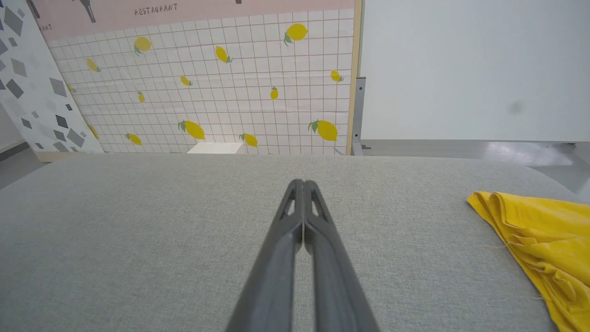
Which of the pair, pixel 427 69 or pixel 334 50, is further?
pixel 427 69

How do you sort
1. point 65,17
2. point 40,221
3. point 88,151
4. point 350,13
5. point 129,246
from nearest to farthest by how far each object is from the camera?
point 129,246 → point 40,221 → point 350,13 → point 65,17 → point 88,151

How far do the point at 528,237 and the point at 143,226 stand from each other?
449mm

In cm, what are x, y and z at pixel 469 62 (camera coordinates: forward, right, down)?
(86.8, 68.0, -40.3)

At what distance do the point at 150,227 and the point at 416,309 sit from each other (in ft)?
1.029

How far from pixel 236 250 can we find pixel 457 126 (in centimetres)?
112.1

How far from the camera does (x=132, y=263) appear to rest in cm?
24.9

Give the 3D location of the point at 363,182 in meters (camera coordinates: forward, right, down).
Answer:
(0.357, 0.107, 0.027)

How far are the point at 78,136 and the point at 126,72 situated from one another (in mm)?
544

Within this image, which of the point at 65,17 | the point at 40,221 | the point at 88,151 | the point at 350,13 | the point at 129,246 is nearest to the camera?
the point at 129,246

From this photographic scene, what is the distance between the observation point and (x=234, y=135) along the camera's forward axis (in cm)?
101.2

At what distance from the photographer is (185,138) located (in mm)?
1060

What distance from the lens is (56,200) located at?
366 millimetres

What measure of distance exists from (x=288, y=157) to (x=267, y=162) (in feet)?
0.138

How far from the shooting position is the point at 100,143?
3.829 ft

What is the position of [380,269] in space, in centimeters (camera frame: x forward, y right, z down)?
(22.8, 8.5, 10.4)

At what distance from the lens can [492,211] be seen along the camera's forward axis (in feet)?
0.884

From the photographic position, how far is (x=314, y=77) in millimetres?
832

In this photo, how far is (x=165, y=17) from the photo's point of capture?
2.609ft

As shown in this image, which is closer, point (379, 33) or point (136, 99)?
point (379, 33)

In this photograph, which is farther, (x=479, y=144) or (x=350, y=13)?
(x=479, y=144)

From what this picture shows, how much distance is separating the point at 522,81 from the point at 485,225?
3.252ft

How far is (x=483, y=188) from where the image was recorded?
0.333 metres
